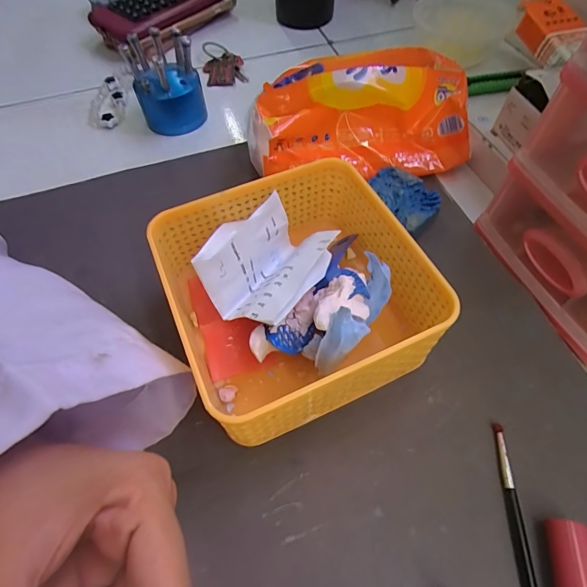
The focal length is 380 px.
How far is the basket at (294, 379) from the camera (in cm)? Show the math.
Edge pixels: (196, 386), (457, 293)
Actual size: about 16.2 cm
Size in pixels = sqrt((457 - 196)^2 + (386 - 293)^2) = 277 px
Distance = focal length * actual size / size in pixels = 380 * 16.2 / 277 = 22.2 cm
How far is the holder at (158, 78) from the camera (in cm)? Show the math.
Edge pixels: (152, 27), (183, 135)
Actual size: about 10.1 cm
Size in pixels = sqrt((183 - 152)^2 + (135 - 27)^2) = 112 px
Distance = focal length * actual size / size in pixels = 380 * 10.1 / 112 = 34.3 cm
